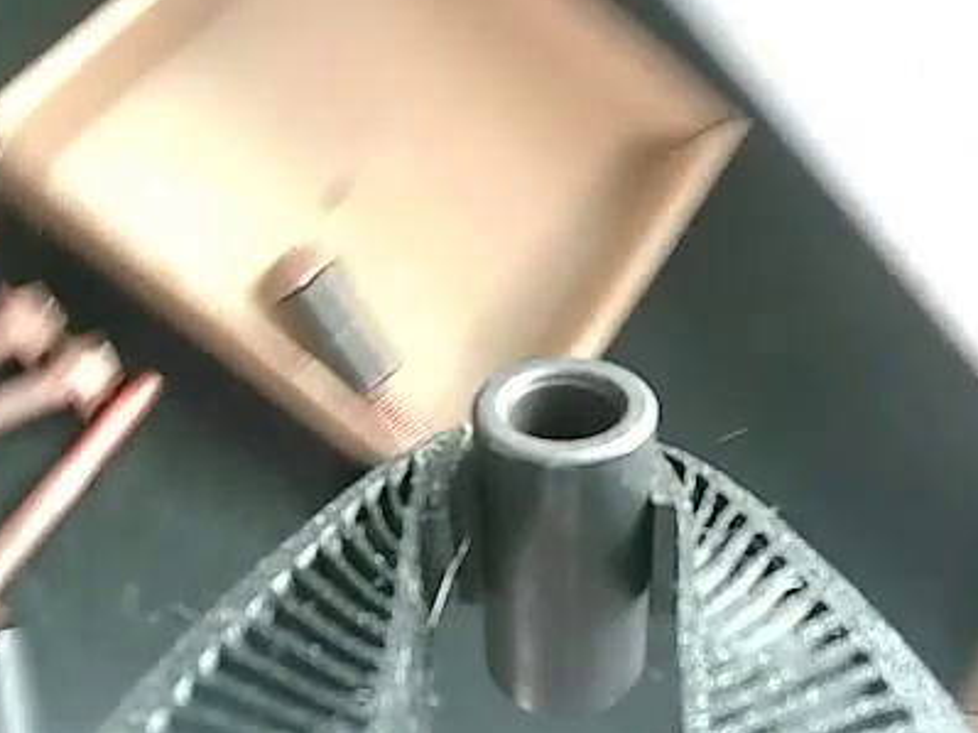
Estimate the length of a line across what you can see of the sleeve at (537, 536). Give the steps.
Real size ≈ 2.0 cm
Opposite edges: (474, 536), (653, 536)
Size in pixels = 653 - 474 = 179 px
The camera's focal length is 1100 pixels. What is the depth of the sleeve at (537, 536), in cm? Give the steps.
Depth = focal length × real size / size in pixels = 1100 × 2.0 / 179 = 12.3 cm
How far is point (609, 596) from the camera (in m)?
0.126
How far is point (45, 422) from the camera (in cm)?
29.1
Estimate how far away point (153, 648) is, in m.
0.289
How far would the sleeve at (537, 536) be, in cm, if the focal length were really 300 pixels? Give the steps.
Depth = focal length × real size / size in pixels = 300 × 2.0 / 179 = 3.4 cm
